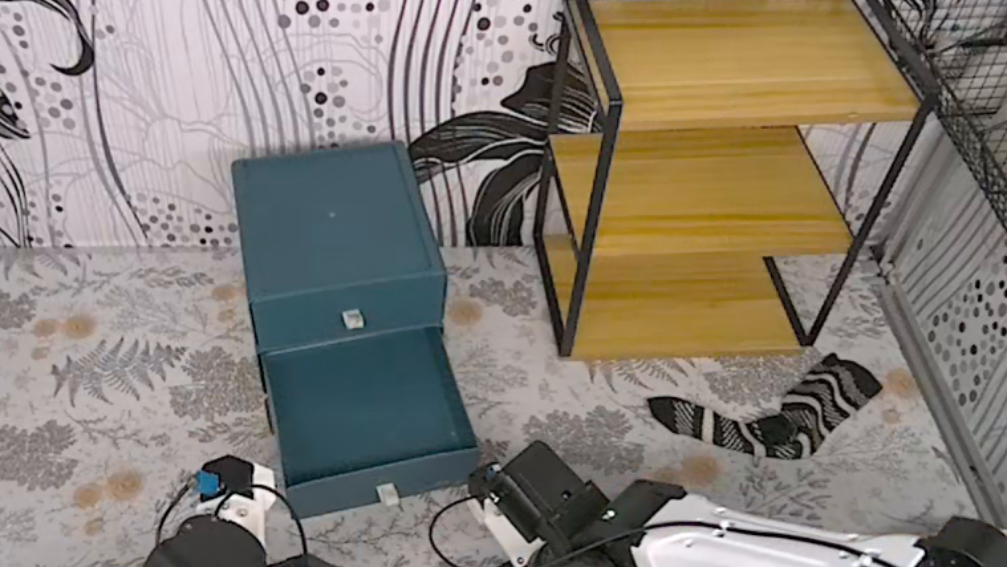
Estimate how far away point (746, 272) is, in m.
1.189
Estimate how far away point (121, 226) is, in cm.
124.7
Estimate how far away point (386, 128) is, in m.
1.147
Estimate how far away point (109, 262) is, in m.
1.232
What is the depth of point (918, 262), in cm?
123.5
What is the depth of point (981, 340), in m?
1.102
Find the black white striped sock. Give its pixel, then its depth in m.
(831, 385), 1.073 m
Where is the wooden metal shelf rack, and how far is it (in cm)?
(717, 170), 108.4 cm
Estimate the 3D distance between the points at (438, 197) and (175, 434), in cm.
43.6
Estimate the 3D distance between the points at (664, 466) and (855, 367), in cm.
25.9
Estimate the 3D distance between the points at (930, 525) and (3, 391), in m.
1.005
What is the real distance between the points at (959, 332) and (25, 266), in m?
1.142
